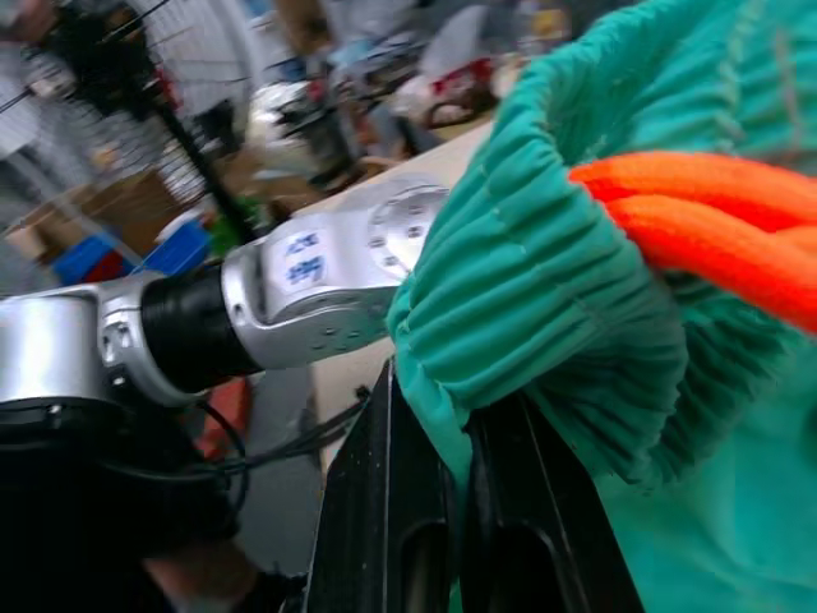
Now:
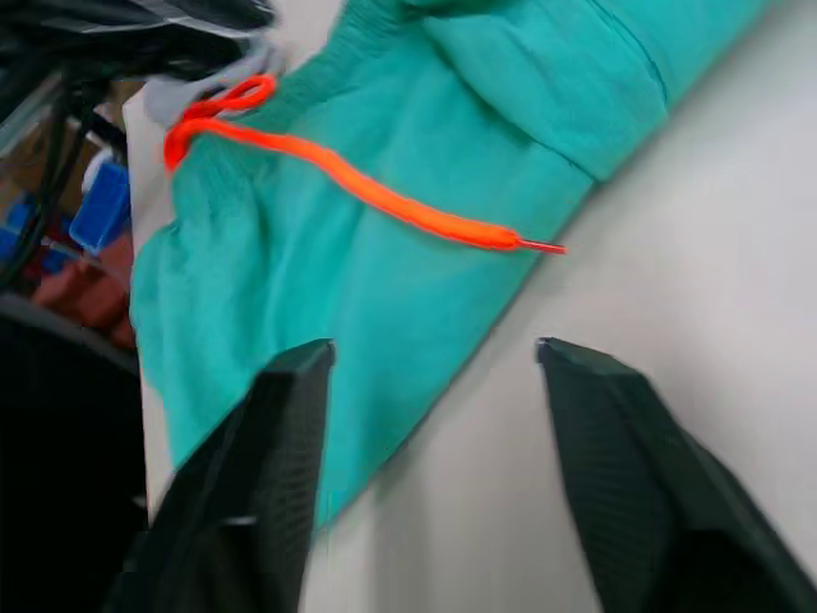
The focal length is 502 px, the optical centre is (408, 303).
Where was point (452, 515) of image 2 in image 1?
out of view
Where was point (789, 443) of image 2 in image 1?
out of view
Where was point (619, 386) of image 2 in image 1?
on the gripper
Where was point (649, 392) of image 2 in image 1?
on the gripper
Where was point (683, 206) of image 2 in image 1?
out of view
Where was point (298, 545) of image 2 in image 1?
on the gripper
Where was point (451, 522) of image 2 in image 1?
out of view
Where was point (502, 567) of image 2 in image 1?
out of view
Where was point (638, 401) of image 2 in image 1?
on the gripper
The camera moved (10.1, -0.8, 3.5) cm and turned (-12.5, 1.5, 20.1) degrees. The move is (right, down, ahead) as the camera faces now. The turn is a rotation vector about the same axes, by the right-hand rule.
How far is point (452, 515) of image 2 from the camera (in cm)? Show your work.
Same point in image 1: out of view, so can't triangulate
Depth ≈ 13.0 cm
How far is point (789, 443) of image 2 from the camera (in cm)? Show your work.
Same point in image 1: out of view, so can't triangulate
Depth ≈ 9.4 cm
